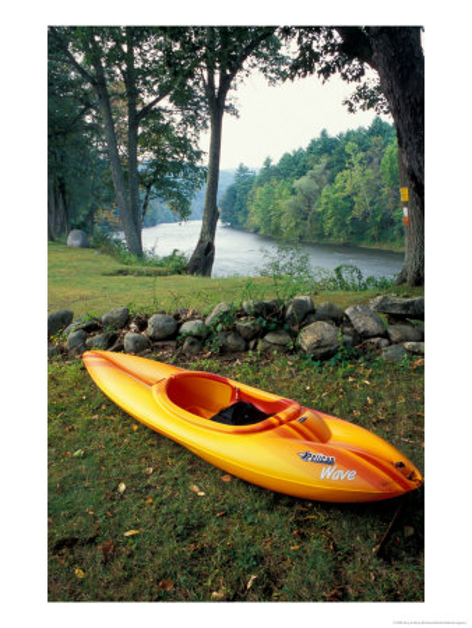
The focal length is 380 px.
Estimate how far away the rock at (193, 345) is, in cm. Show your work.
Edge pixels: (181, 346), (203, 346)
Real size ≈ 21.6 cm
Apparent size = 203 − 181 = 22 px
Distance from the camera = focal length × real size ÷ apparent size = 380 × 21.6 ÷ 22 = 373.1 cm
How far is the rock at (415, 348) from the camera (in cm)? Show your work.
Edge pixels: (403, 346), (424, 346)
Real size ≈ 19.5 cm
Apparent size = 424 − 403 = 21 px
Distance from the camera = focal length × real size ÷ apparent size = 380 × 19.5 ÷ 21 = 352.9 cm
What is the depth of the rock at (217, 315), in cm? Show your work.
Edge pixels: (205, 324), (229, 303)
Real size ≈ 32.7 cm
Apparent size = √((229 − 205)² + (324 − 303)²) = 32 px
Distance from the camera = focal length × real size ÷ apparent size = 380 × 32.7 ÷ 32 = 388.3 cm
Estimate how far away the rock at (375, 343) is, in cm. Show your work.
Edge pixels: (359, 344), (390, 344)
Real size ≈ 29.8 cm
Apparent size = 390 − 359 = 31 px
Distance from the camera = focal length × real size ÷ apparent size = 380 × 29.8 ÷ 31 = 365.3 cm
